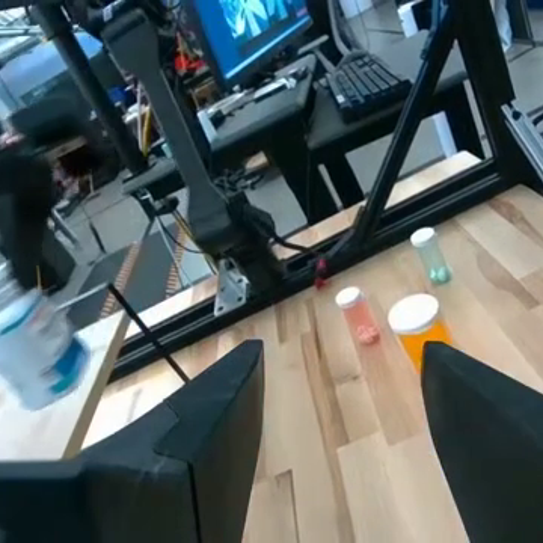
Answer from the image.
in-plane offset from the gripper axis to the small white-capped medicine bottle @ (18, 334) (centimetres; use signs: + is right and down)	(-17.1, 7.0)
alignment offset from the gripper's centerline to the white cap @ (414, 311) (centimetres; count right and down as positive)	(8.6, 11.5)
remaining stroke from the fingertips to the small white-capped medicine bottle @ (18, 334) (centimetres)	15.1
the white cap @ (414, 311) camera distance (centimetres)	41.7
